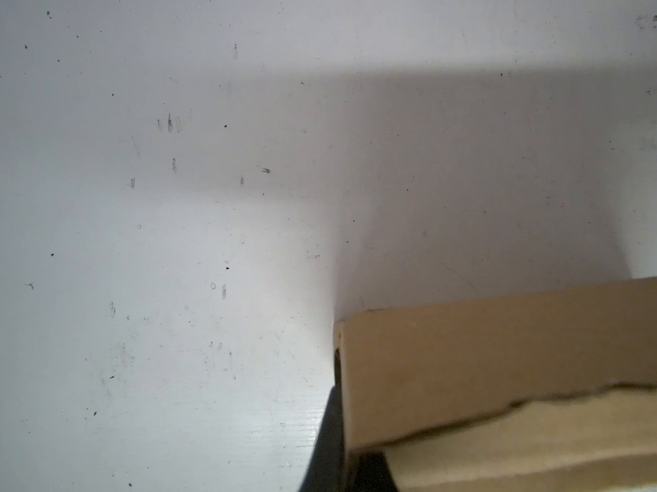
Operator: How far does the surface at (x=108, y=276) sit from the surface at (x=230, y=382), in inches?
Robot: 5.5 in.
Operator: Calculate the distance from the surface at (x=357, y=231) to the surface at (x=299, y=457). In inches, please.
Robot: 7.7 in.
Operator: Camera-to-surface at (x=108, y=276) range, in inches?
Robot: 10.2 in.
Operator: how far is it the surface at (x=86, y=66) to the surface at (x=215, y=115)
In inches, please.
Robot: 5.0 in.
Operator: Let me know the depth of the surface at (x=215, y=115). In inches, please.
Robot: 10.3 in.
